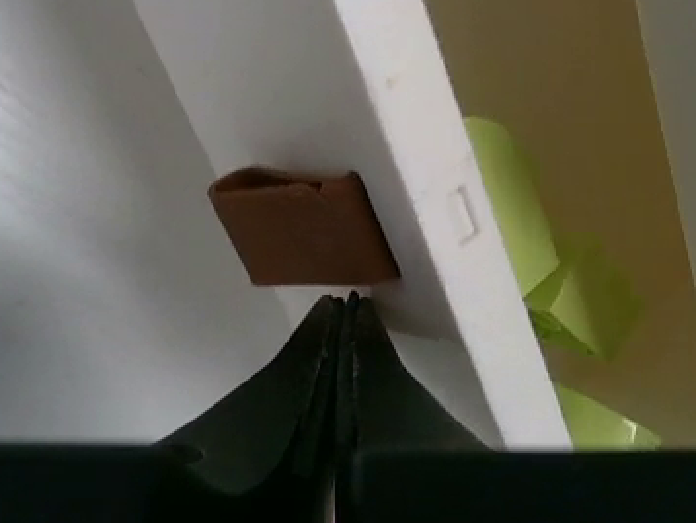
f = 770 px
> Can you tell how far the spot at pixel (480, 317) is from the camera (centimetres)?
About 13 centimetres.
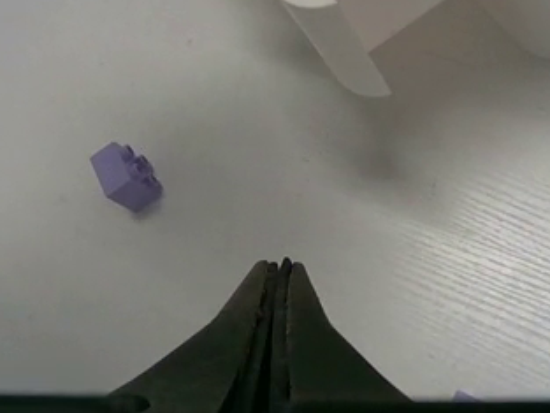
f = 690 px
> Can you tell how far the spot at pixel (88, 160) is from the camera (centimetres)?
About 47 centimetres.
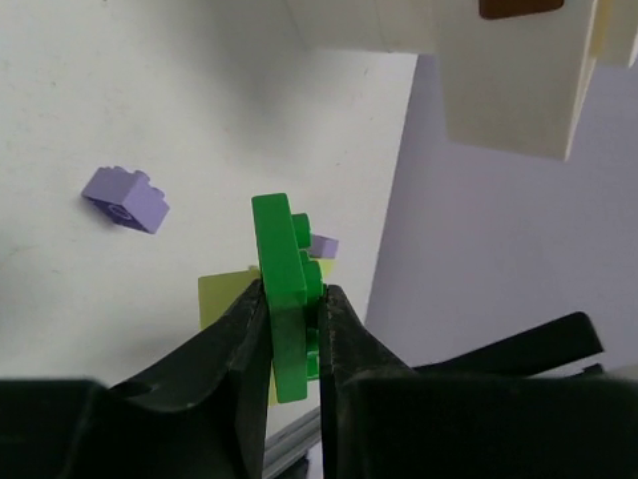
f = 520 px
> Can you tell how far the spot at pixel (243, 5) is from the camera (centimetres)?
About 37 centimetres.
